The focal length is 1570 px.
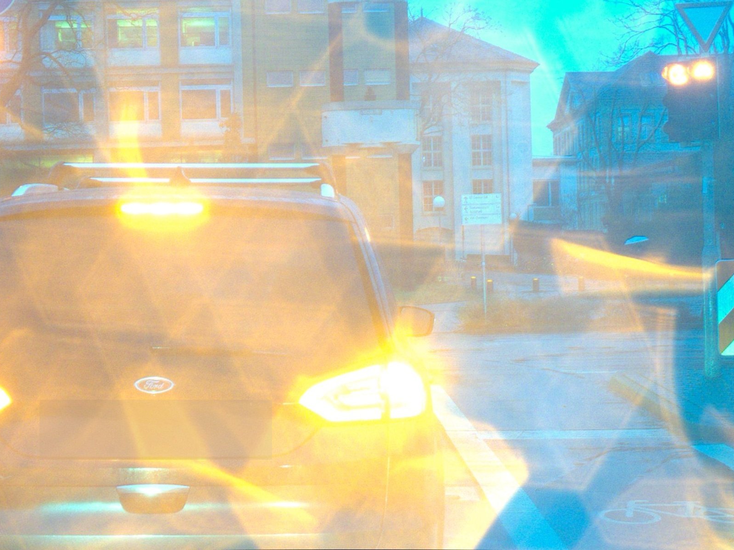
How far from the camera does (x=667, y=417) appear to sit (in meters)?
12.6

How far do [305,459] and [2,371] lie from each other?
940mm

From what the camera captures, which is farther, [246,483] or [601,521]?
[601,521]

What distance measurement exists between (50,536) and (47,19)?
28.1 ft

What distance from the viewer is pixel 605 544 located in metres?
12.4

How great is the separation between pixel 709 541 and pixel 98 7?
21.2ft

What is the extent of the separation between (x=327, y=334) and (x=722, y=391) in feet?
27.1

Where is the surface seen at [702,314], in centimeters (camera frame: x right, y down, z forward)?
(266, 31, 1250)

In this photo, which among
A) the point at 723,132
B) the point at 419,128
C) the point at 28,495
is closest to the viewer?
the point at 28,495

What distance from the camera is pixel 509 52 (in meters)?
15.8

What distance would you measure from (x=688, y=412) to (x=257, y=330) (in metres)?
8.33

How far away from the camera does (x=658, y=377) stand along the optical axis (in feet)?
41.2

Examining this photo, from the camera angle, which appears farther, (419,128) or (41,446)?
(419,128)

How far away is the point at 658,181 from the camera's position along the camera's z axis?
12573 millimetres

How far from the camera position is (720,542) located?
12.3 meters

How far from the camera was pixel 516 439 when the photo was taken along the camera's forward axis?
1257 cm

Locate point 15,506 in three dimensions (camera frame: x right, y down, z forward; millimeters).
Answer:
(-1036, 679, 4623)

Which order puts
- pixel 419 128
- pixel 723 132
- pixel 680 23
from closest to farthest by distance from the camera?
pixel 723 132
pixel 680 23
pixel 419 128

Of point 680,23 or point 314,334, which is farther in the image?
point 680,23

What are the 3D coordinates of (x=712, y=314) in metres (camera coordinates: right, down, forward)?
(2.74, 0.31, 12.50)

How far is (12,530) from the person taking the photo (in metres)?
4.67

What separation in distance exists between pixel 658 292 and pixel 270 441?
27.2 feet

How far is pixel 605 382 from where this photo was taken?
12.6 m
